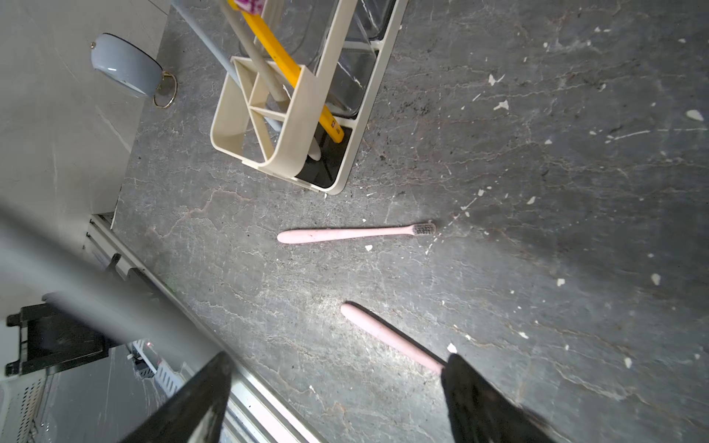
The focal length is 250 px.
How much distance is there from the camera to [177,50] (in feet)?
1.41

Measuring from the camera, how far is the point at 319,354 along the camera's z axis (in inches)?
10.80

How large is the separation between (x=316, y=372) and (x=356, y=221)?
0.16 meters

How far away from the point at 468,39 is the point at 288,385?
0.39 metres

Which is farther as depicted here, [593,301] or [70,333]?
[70,333]

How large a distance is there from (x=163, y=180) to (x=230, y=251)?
0.20 m

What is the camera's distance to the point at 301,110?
0.18 meters

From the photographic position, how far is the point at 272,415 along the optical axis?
29.2 centimetres

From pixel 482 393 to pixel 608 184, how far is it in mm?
204

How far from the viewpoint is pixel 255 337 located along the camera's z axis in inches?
12.23

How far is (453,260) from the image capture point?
0.753 ft

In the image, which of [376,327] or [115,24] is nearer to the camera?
[376,327]

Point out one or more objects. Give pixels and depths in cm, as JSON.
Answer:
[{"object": "yellow toothbrush", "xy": [284, 61], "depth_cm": 16.3}, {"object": "cream-white toothbrush holder", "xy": [307, 115], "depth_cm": 18.5}]

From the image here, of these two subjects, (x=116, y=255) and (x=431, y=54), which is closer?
(x=431, y=54)

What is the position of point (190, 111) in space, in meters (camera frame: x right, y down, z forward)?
(-0.274, -0.171, 0.400)

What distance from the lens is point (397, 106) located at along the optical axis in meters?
0.26

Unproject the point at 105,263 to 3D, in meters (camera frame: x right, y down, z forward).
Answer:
(-0.506, 0.079, 0.477)

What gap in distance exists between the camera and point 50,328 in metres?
0.27
